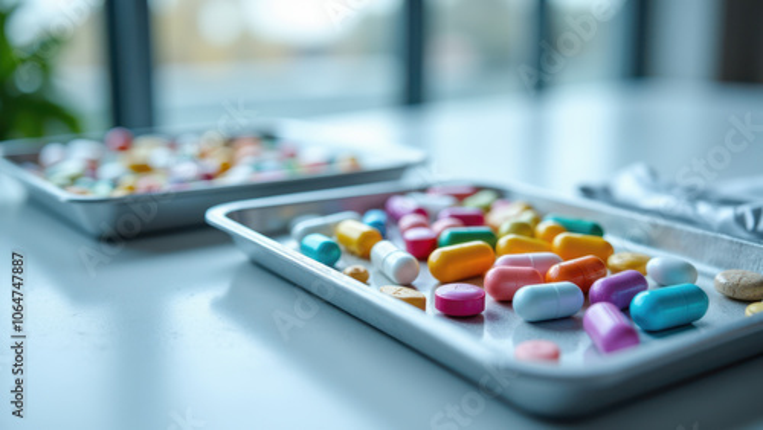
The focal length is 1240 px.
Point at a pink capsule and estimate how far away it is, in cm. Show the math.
Pixel: (530, 261)
Endpoints: (496, 261), (560, 261)
Span in pixels = 560 - 496 = 64 px
Actual span: about 1.7 cm
Depth = focal length * actual span / span in pixels = 1240 * 1.7 / 64 = 32.9 cm
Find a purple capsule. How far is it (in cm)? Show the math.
Pixel: (618, 288)
Endpoints: (588, 296), (646, 281)
Span in pixels = sqrt((646 - 588)^2 + (296 - 281)^2) = 60 px
Actual span: about 1.5 cm
Depth = focal length * actual span / span in pixels = 1240 * 1.5 / 60 = 31.0 cm
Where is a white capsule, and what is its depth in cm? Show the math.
Pixel: (321, 224)
Endpoints: (292, 234), (359, 214)
Span in pixels = sqrt((359 - 292)^2 + (234 - 214)^2) = 70 px
Actual span: about 2.0 cm
Depth = focal length * actual span / span in pixels = 1240 * 2.0 / 70 = 35.4 cm
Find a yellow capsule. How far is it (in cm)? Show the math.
Pixel: (461, 261)
Endpoints: (429, 267), (495, 255)
Span in pixels = sqrt((495 - 429)^2 + (267 - 255)^2) = 67 px
Actual span: about 1.7 cm
Depth = focal length * actual span / span in pixels = 1240 * 1.7 / 67 = 31.5 cm
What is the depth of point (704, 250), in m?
0.336
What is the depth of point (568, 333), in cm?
28.8
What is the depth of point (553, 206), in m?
0.379
